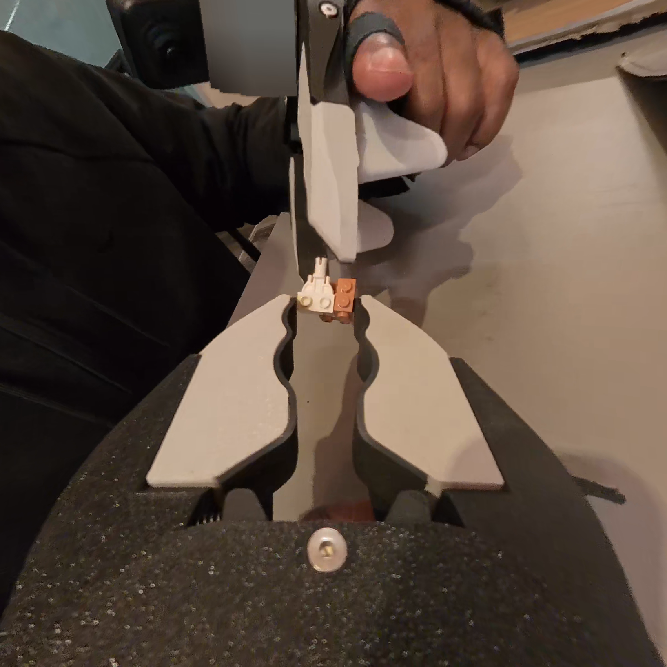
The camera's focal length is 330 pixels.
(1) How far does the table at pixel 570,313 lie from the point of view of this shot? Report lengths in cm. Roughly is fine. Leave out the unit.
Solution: 16
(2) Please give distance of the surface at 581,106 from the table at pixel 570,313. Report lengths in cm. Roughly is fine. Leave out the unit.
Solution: 17
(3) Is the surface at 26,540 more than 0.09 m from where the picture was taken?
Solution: yes
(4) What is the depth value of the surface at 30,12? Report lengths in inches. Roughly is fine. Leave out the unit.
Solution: 74
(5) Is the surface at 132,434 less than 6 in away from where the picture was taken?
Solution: yes
